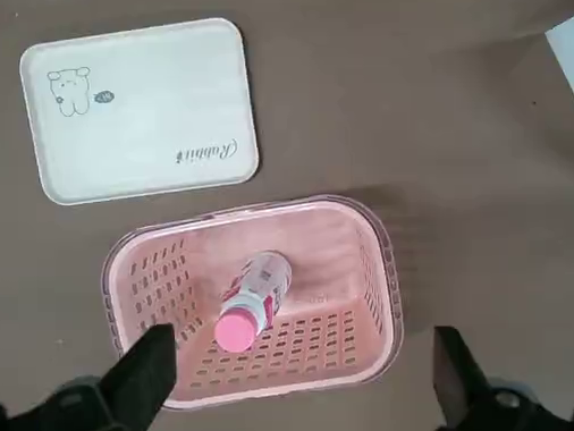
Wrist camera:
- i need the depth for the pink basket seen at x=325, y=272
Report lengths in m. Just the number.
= 0.613
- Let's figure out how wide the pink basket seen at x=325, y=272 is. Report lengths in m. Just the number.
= 0.200
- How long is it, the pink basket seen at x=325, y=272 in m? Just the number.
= 0.297
